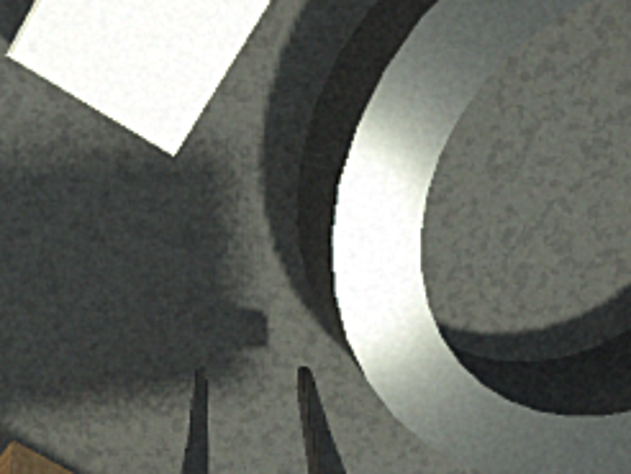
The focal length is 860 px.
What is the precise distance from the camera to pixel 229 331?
0.17 metres

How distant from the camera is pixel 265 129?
0.522ft

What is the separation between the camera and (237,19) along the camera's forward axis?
13.7 centimetres

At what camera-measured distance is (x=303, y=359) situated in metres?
0.17

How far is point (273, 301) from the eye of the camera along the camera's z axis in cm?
17.0

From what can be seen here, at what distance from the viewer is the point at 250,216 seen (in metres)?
0.16

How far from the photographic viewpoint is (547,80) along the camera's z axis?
0.17 m

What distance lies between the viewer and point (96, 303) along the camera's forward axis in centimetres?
16.0

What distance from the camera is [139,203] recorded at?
0.16 meters
